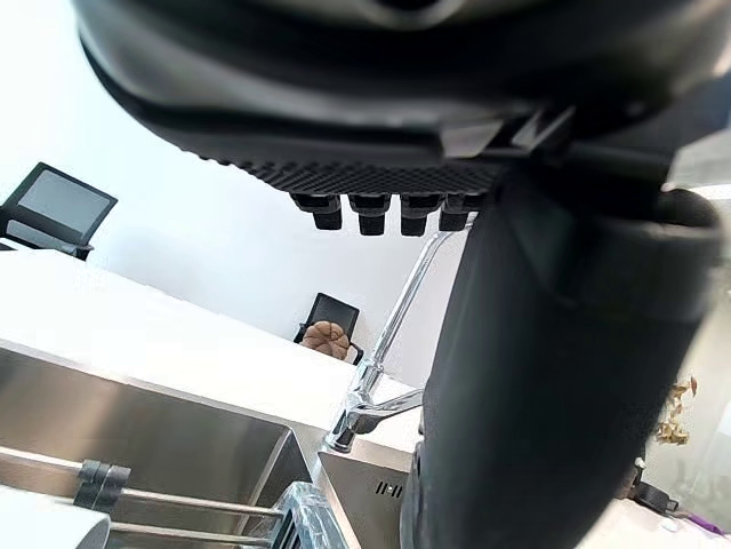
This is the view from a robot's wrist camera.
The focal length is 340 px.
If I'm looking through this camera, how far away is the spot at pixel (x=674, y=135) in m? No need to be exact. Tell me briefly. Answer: Depth: 0.04 m.
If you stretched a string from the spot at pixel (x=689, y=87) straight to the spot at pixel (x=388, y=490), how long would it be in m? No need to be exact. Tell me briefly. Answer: About 0.57 m, straight-line.
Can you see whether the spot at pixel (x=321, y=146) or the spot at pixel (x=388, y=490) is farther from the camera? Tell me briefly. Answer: The spot at pixel (x=388, y=490) sits farther back.
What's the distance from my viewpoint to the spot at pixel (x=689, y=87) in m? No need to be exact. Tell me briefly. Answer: 0.04 m, roughly.
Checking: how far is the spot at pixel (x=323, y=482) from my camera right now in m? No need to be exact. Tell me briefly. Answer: 0.40 m.
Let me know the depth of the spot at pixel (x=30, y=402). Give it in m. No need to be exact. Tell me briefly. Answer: About 0.35 m from the camera.
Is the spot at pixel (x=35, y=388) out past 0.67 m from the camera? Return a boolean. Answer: false
